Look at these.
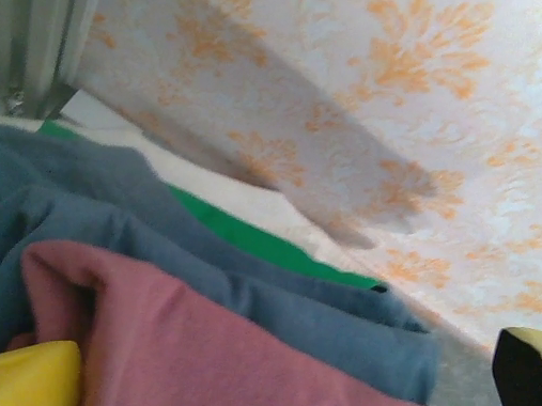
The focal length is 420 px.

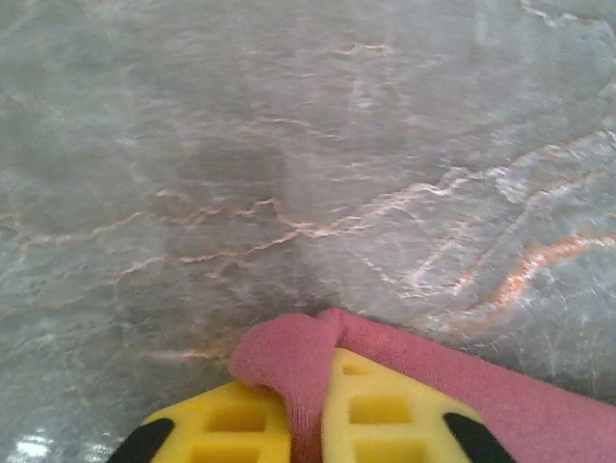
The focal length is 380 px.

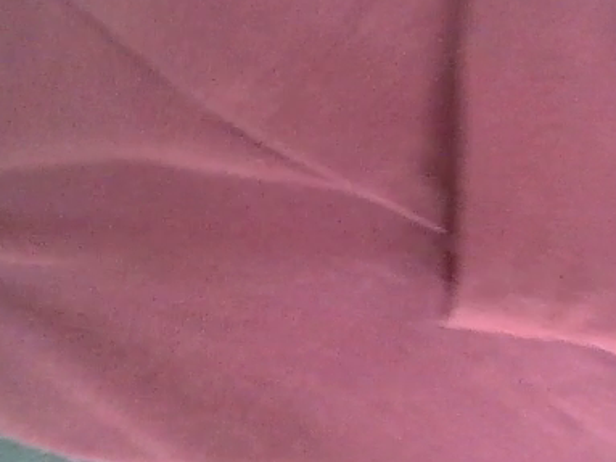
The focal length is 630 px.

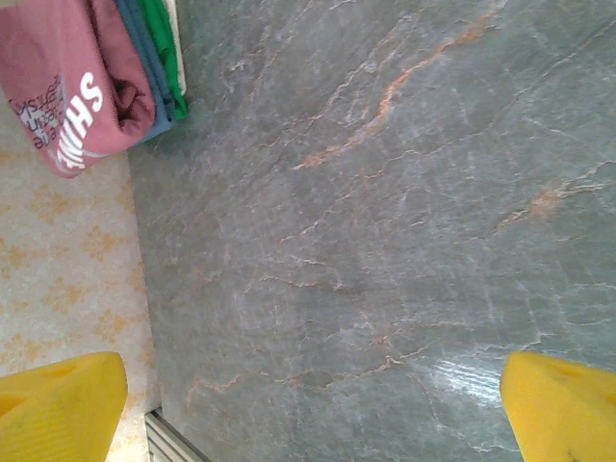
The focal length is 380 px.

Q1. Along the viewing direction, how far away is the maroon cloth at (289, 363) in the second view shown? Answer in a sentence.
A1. From the look of it, the maroon cloth at (289, 363) in the second view shown is 0.067 meters from the camera.

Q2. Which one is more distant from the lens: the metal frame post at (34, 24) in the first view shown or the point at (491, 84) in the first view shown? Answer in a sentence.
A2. Of the metal frame post at (34, 24) in the first view shown and the point at (491, 84) in the first view shown, the one farther from the camera is the metal frame post at (34, 24) in the first view shown.

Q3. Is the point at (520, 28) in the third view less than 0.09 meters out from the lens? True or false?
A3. false

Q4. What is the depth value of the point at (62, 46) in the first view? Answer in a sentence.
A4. The point at (62, 46) in the first view is at a depth of 0.224 meters.

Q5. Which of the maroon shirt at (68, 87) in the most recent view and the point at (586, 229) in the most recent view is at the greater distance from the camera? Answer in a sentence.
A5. As for the maroon shirt at (68, 87) in the most recent view and the point at (586, 229) in the most recent view, the farther away is the maroon shirt at (68, 87) in the most recent view.

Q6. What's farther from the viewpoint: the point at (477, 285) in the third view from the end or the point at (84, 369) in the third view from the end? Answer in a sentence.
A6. Given the point at (477, 285) in the third view from the end and the point at (84, 369) in the third view from the end, the farther one from the lens is the point at (477, 285) in the third view from the end.

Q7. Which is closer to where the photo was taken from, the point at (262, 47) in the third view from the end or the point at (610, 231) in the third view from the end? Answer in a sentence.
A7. Checking the point at (262, 47) in the third view from the end against the point at (610, 231) in the third view from the end, the one with less depth is the point at (262, 47) in the third view from the end.

